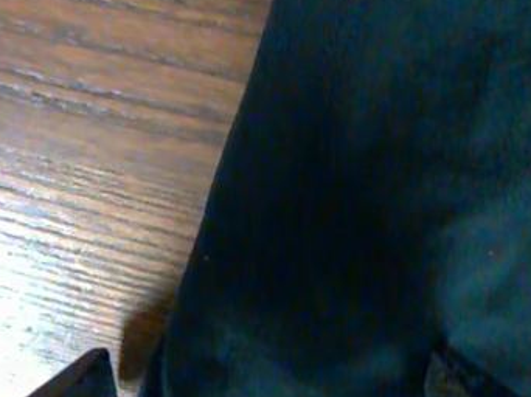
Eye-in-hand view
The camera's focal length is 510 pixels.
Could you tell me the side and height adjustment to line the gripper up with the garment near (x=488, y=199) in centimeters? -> 3.8 right, then 3.3 up
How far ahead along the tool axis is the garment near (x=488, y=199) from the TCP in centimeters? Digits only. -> 0.7
